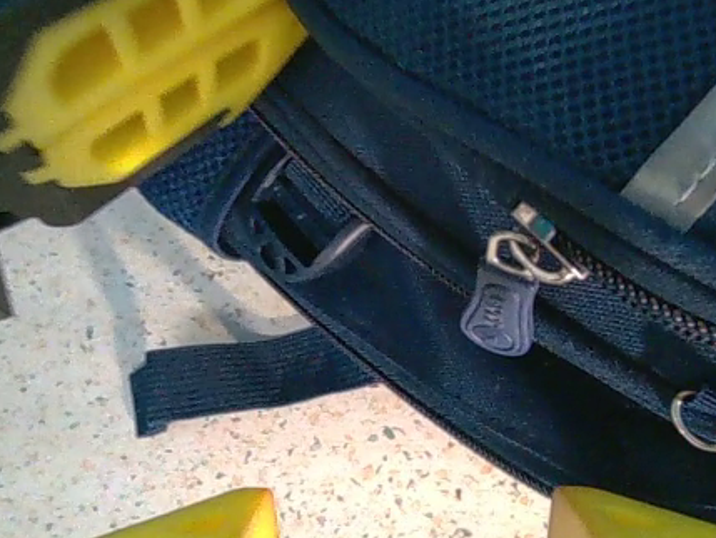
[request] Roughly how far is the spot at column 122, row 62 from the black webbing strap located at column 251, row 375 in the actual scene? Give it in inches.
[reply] 6.3in
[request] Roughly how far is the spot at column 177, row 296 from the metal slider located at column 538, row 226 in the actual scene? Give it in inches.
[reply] 7.4in
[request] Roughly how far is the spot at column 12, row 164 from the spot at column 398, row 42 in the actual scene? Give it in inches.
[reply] 2.3in
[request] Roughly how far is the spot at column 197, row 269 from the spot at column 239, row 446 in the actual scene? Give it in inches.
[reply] 2.7in
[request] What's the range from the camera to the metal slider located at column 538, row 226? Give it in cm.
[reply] 9.8cm
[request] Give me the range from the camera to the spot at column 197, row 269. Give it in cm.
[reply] 25.6cm
